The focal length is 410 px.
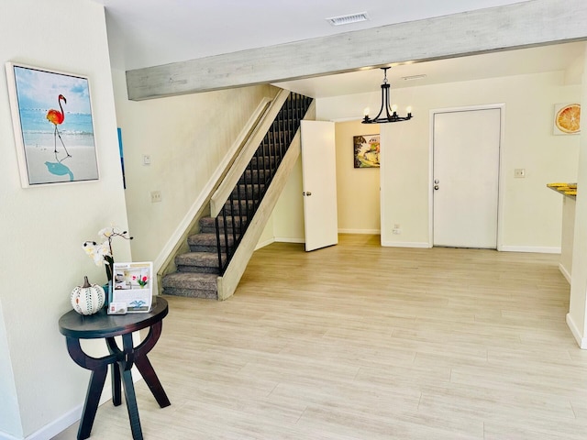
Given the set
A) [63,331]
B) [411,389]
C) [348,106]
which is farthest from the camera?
[348,106]

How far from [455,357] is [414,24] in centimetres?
238

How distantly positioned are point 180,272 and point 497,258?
4132mm

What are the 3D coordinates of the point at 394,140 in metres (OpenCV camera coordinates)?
(1.58, -1.24, 6.36)

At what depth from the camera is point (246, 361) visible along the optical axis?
9.67ft

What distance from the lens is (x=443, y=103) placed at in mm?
5977

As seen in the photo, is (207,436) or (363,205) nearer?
(207,436)

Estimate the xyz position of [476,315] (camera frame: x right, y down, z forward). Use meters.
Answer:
(1.61, 0.84, 3.58)

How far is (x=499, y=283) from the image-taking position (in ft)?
14.5

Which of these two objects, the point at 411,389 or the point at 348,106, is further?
the point at 348,106

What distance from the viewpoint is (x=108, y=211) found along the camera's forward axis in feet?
8.27

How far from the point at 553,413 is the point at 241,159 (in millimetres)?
3829

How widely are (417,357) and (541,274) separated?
2.70 m

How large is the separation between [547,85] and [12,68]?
19.6 ft

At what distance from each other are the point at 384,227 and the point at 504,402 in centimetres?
433

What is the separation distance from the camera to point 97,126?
2441 millimetres

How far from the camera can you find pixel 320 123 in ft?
21.0

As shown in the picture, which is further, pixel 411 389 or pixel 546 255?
pixel 546 255

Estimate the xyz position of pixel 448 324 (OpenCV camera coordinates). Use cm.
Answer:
(131, 88, 342)

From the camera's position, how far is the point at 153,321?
6.93 feet

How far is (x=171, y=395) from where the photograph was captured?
2.54 m

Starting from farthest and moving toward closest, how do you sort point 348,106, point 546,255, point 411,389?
point 348,106
point 546,255
point 411,389

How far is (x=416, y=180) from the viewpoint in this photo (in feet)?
20.6
